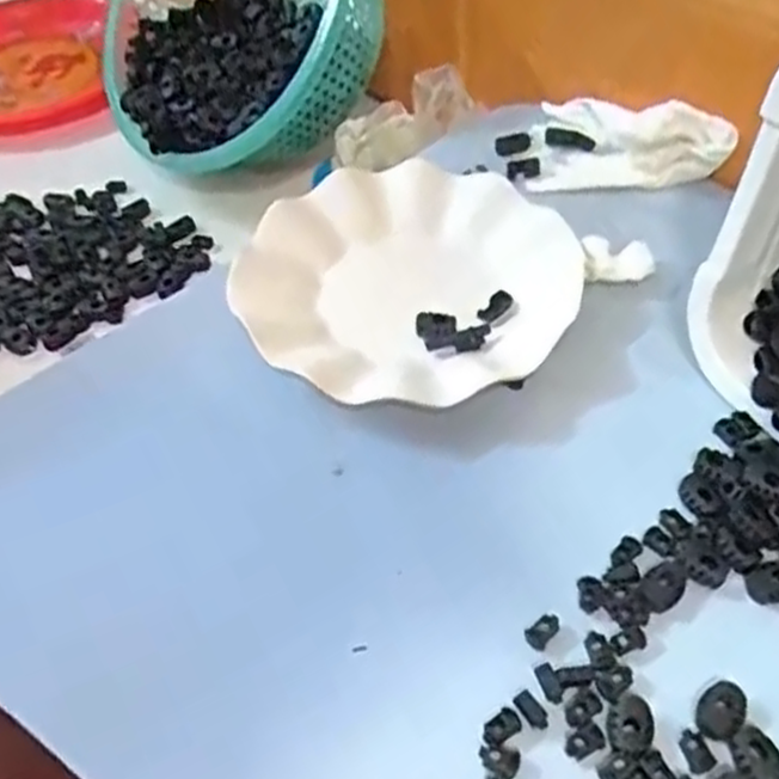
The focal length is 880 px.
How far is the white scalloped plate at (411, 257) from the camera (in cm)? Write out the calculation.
Opposite edges: (227, 282), (583, 282)
True size ≈ 19.5 cm
Apparent size = 583 - 227 = 356 px
Distance from the camera = focal length · true size / apparent size = 880 · 19.5 / 356 = 48.2 cm
